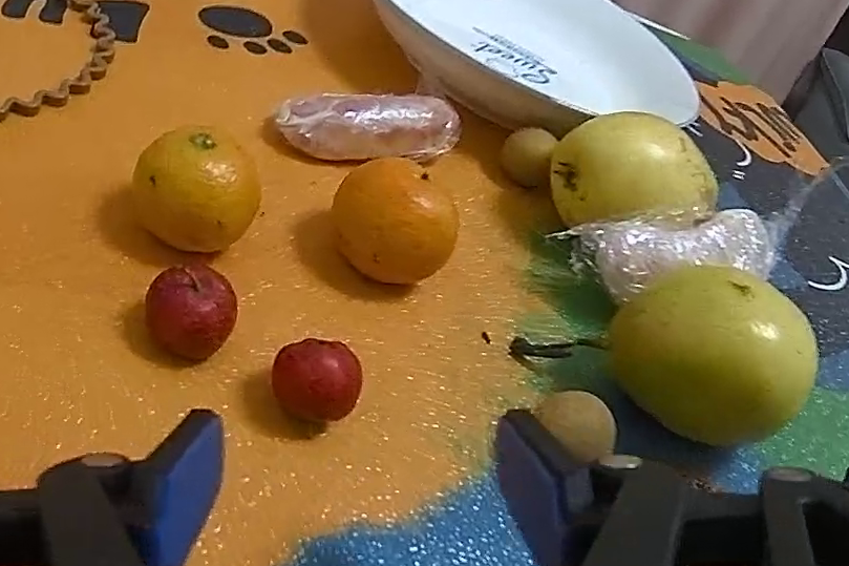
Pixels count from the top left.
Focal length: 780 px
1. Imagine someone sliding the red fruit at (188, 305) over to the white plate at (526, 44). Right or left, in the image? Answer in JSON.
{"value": "right"}
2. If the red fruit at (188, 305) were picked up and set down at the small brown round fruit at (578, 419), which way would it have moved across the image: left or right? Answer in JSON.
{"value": "right"}
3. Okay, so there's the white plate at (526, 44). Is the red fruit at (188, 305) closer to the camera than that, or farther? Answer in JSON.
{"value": "closer"}
